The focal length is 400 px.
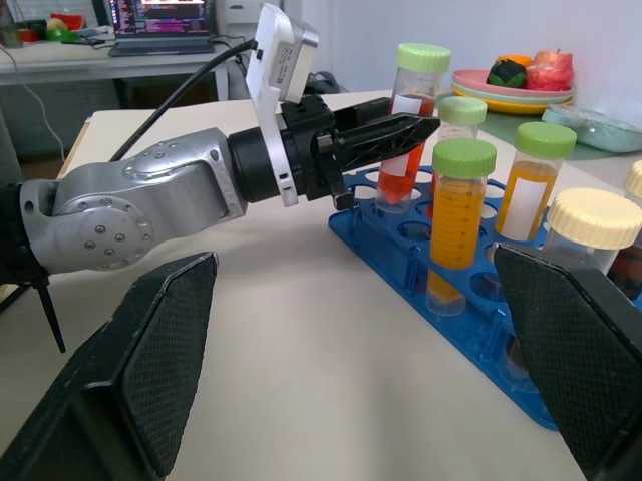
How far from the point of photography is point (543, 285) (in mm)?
79

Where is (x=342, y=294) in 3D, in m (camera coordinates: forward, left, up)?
(0.290, -0.020, -0.041)

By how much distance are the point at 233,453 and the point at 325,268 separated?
15.9 centimetres

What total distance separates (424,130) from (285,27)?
115 mm

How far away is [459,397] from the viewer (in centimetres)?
21.6

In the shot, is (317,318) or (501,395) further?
(317,318)

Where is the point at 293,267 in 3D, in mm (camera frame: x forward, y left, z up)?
(317, 18, -23)

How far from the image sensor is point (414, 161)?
294 mm

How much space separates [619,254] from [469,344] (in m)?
0.097

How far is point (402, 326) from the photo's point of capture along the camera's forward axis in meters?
0.263

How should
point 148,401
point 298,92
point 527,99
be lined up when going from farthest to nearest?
1. point 527,99
2. point 298,92
3. point 148,401

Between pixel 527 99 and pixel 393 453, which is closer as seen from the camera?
pixel 393 453

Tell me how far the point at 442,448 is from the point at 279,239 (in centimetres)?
21.2

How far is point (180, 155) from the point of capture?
0.236 metres

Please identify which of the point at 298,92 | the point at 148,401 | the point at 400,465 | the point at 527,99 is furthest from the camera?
the point at 527,99

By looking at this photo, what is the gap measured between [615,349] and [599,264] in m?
0.149

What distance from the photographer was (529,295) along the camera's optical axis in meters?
0.084

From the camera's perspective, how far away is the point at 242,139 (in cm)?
25.2

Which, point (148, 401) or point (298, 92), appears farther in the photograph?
point (298, 92)

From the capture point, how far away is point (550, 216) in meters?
0.188

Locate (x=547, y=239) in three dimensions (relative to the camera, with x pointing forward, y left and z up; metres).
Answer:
(0.192, -0.113, -0.001)

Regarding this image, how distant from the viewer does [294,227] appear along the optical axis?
1.210 ft

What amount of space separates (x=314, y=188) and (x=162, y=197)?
3.73 inches
